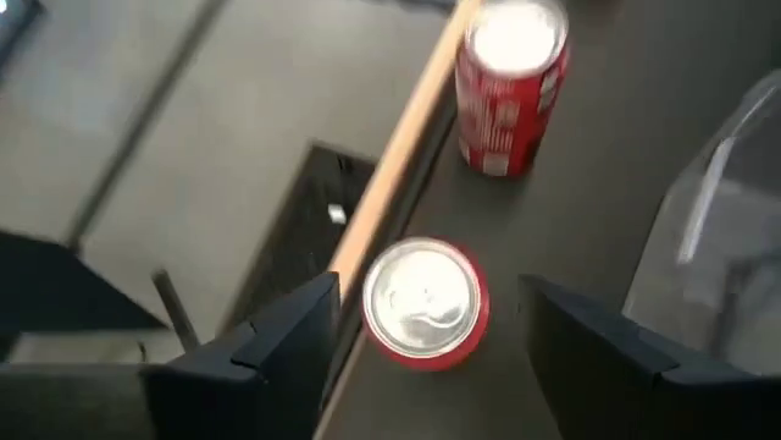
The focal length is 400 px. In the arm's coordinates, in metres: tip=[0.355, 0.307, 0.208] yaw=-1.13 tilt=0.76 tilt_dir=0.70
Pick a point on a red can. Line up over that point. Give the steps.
Red can: at (426, 303)
Going straight down, the gripper lands at: (460, 329)
Offset right in the picture ≈ -0.015 m
Offset up in the picture ≈ 0.013 m
Picture right, in the arm's axes = (cos(yaw), sin(yaw)) = (cos(-1.13), sin(-1.13)) = (0.427, -0.904)
Picture up, in the arm's axes = (-sin(yaw), cos(yaw)) = (0.904, 0.427)
Move = offset right * picture right + offset up * picture up = -0.015 * (0.427, -0.904) + 0.013 * (0.904, 0.427) = (0.005, 0.019) m
New position = tip + move = (0.355, 0.307) + (0.005, 0.019) = (0.360, 0.326) m
Distance to move = sqrt(0.005^2 + 0.019^2) = 0.01965 m
Lined up before the move (within 0.02 m)? 0.01965 < 0.02, so yes
